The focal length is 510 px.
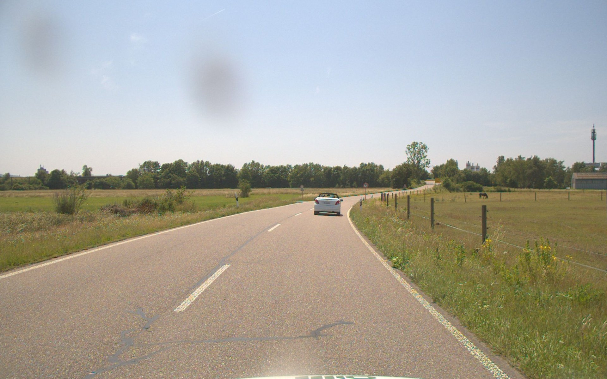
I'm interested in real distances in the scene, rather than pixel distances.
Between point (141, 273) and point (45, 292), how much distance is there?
6.23ft

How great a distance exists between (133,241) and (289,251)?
14.6ft

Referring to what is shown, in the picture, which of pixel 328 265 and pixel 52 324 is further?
pixel 328 265

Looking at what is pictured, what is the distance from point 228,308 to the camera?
21.8 feet

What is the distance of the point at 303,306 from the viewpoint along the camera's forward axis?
6.82m

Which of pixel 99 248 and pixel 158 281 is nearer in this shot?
pixel 158 281

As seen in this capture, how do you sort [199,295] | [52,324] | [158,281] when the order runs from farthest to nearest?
[158,281] → [199,295] → [52,324]

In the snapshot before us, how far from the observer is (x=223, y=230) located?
1815 centimetres

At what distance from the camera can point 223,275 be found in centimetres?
876

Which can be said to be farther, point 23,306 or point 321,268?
point 321,268

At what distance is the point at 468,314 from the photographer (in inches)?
239

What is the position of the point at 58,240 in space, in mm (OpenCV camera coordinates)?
(-6153, 1266, 12567)

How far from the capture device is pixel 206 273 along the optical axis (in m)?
9.12

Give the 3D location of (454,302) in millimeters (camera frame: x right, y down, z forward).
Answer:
(1860, 1402, 6492)

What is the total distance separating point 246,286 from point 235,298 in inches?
31.8

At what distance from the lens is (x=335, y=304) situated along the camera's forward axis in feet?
22.6

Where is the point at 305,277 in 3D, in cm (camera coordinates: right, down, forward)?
(-6, 149, 874)

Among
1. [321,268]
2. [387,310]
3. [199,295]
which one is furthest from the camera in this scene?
[321,268]

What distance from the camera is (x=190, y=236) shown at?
619 inches

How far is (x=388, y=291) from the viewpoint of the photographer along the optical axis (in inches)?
304

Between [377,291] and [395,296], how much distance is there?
35 centimetres

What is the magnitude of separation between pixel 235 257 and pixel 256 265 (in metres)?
1.19

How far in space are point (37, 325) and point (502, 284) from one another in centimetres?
602
